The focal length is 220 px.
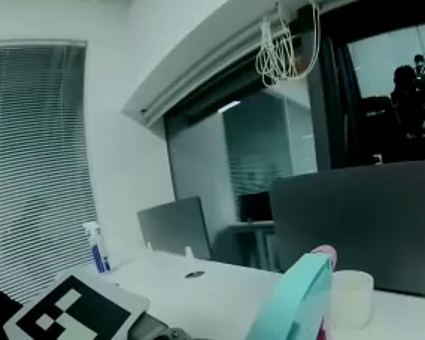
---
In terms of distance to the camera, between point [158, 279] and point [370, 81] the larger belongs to point [370, 81].
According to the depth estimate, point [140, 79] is 1.5 m from the camera.
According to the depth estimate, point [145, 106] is 1.8 m from the camera.
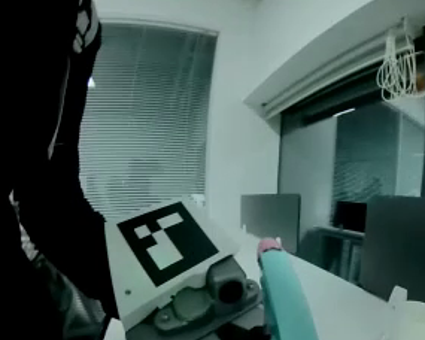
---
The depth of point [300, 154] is 1.8 m.
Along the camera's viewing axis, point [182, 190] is 1.8 m out.
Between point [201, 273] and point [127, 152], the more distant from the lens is point [127, 152].
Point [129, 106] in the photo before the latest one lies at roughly 1.8 m from the camera.
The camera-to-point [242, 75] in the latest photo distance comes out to 1.9 m.
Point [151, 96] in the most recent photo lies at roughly 1.8 m from the camera.
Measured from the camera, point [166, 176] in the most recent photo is 1.8 m away.
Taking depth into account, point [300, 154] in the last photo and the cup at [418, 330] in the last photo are 1.8 m apart.
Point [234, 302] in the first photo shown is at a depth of 0.4 m.
